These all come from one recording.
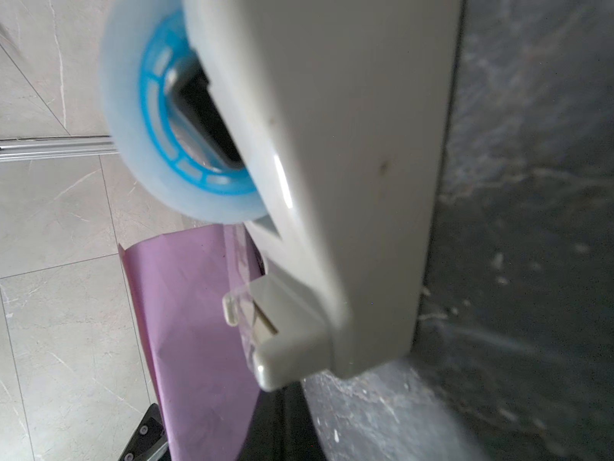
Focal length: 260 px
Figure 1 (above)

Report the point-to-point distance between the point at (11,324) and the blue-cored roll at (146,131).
0.875 m

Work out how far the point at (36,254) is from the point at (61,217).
0.101 m

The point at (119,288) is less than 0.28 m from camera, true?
no

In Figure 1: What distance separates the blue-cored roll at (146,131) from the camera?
0.046 m

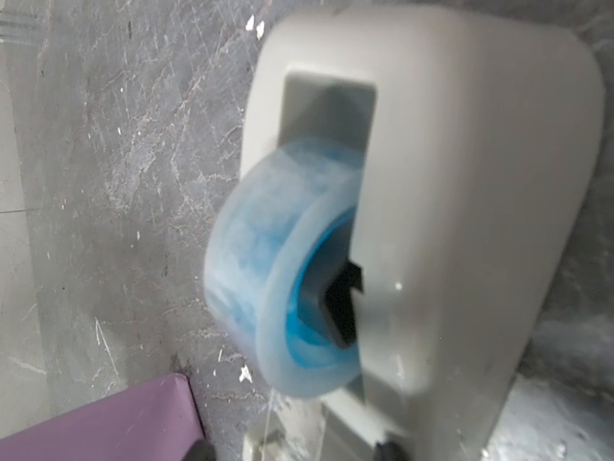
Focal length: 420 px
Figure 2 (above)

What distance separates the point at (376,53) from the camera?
0.064 m

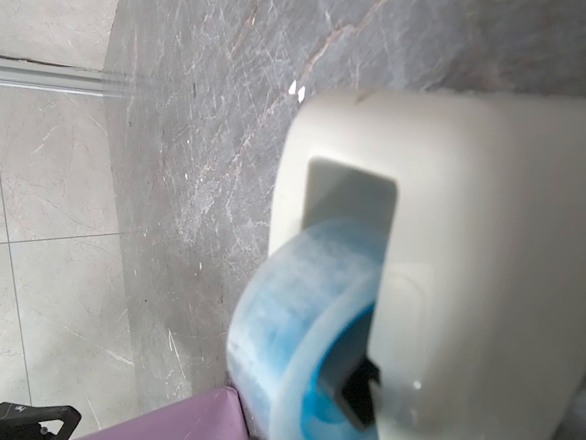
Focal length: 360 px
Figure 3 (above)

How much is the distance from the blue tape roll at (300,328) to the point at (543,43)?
0.076 m

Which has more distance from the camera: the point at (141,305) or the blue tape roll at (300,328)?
the point at (141,305)

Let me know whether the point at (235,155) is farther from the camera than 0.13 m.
yes

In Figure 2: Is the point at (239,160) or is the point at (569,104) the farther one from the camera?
the point at (239,160)

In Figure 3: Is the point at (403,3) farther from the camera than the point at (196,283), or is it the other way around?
the point at (196,283)

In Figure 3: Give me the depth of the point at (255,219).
0.199 m

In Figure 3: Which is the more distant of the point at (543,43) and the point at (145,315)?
the point at (145,315)

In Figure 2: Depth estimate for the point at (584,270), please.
0.090 m

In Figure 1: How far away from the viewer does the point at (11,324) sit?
0.551 m

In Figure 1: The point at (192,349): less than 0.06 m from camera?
no

